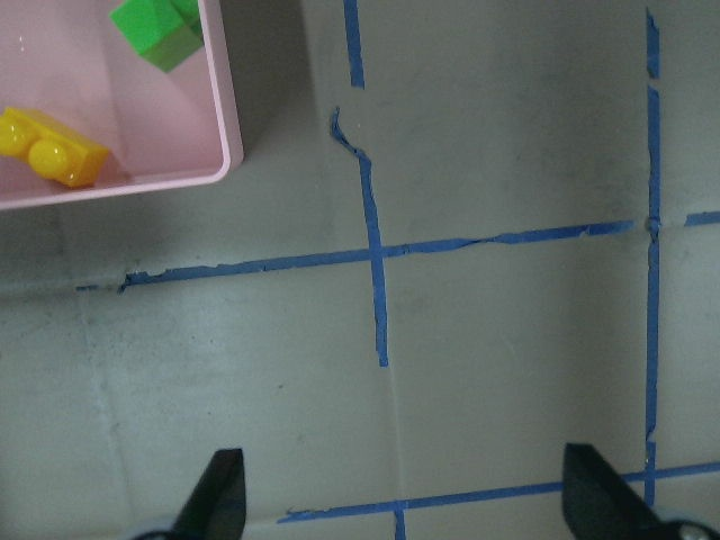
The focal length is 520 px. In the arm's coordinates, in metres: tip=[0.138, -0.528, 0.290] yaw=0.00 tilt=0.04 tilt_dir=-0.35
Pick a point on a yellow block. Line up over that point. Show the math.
Yellow block: at (61, 154)
Spot straight below the gripper: (364, 295)
Error right in the picture ≈ -0.210 m
Error up in the picture ≈ 0.118 m
Picture right, in the arm's axes = (cos(yaw), sin(yaw)) = (cos(0.00), sin(0.00)) = (1.000, 0.000)
Picture up, in the arm's axes = (-sin(yaw), cos(yaw)) = (0.000, 1.000)
Move = error right · picture right + error up · picture up = -0.210 · (1.000, 0.000) + 0.118 · (0.000, 1.000) = (-0.210, 0.118) m
Goal = tip + move = (0.138, -0.528) + (-0.210, 0.118) = (-0.072, -0.410) m
Distance to move = √((-0.210)² + 0.118²) = 0.241 m
Already lined up (within 0.02 m)? 0.241 ≥ 0.02, so no
